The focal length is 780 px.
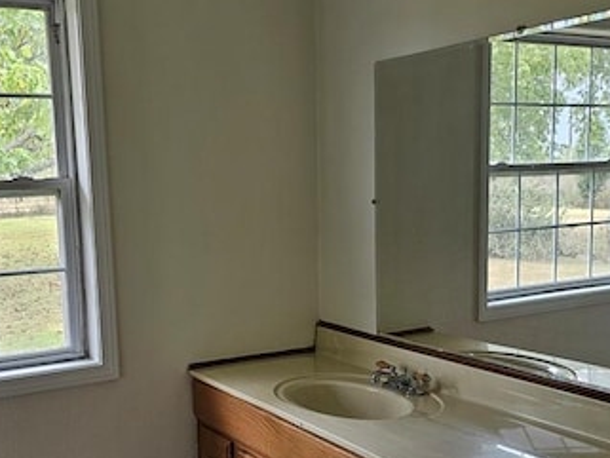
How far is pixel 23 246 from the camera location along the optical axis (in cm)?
243

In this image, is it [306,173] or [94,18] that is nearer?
[94,18]

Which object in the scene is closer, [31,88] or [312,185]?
[31,88]

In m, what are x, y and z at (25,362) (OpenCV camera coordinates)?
(-0.90, 0.43, 2.43)

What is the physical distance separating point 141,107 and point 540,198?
125 cm

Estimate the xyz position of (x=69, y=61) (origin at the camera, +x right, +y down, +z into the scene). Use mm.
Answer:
(-745, -525, 2451)

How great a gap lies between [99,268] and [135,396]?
46cm

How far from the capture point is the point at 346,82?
2706 millimetres

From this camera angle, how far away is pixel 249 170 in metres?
2.73

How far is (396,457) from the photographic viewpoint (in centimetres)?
179

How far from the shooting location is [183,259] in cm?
263

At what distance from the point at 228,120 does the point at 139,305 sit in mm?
699

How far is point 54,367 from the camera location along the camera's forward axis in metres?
2.42

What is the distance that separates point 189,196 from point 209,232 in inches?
5.7

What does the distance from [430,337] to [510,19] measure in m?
0.93

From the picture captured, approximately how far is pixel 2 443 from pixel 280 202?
1.24 metres

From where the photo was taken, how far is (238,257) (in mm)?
2730

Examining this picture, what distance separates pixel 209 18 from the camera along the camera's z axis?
2.64 m

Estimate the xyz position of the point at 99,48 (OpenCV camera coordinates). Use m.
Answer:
(-0.64, -0.56, 2.43)

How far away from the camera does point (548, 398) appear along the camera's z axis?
2008 mm

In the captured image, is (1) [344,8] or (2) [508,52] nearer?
(2) [508,52]
